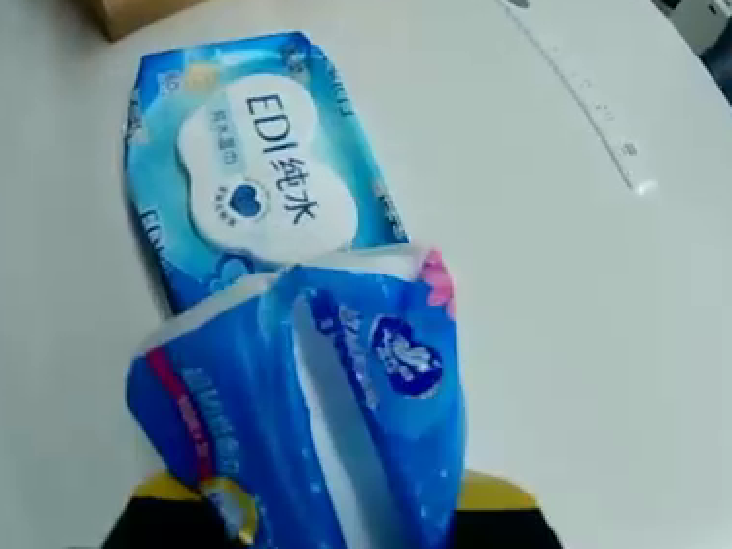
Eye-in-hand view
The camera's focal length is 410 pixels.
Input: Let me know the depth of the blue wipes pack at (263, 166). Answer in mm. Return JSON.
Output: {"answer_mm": 179}
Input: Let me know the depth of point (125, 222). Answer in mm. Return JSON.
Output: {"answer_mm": 187}
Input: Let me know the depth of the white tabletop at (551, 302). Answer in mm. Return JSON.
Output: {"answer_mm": 239}
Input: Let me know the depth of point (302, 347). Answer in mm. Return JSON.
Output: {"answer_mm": 84}
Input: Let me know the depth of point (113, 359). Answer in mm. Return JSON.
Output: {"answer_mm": 165}
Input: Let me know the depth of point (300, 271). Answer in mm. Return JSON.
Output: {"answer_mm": 92}
